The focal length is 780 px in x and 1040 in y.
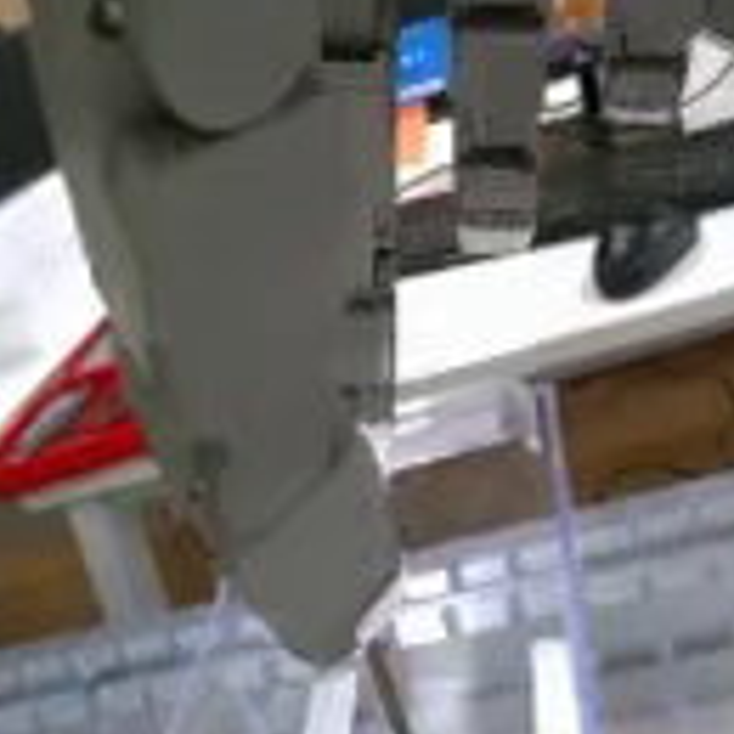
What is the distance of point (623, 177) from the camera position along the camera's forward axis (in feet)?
2.48

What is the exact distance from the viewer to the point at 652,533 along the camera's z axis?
0.29m

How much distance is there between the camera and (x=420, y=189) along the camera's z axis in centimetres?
100.5

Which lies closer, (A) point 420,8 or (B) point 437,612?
(B) point 437,612

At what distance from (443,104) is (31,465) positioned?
1.790 ft

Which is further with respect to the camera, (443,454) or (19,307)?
(19,307)

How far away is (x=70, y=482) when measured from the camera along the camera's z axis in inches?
26.68

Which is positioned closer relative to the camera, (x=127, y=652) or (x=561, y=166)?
(x=127, y=652)

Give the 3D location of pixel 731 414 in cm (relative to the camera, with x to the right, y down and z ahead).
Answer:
(83.2, 8.5, 169.8)

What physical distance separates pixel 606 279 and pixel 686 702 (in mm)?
371

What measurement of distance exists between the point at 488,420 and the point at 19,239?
848 mm

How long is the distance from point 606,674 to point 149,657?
190 millimetres

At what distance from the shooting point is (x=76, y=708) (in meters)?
0.34

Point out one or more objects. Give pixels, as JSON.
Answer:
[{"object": "clear container", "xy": [573, 561]}]

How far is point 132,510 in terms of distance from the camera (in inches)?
28.72

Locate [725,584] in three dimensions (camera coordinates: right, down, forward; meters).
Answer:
(0.125, 0.058, 0.263)

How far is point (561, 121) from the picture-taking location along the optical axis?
987 mm

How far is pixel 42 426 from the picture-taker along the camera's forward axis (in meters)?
0.74
